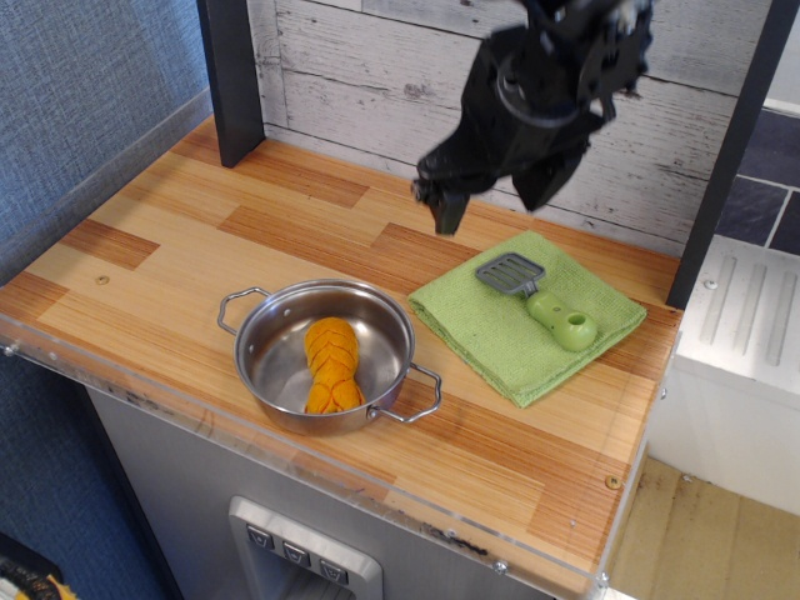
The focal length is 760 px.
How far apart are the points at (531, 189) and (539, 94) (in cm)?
11.2
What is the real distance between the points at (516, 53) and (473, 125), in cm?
5.7
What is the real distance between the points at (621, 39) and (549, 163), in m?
0.124
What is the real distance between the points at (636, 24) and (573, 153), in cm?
12.3
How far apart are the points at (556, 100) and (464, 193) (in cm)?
7.6
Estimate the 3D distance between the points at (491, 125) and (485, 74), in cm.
2.4
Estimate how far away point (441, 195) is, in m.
0.382
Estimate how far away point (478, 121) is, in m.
0.378
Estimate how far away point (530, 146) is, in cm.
36.5
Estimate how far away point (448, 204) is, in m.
0.382
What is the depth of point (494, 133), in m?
0.365
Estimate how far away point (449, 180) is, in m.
0.378
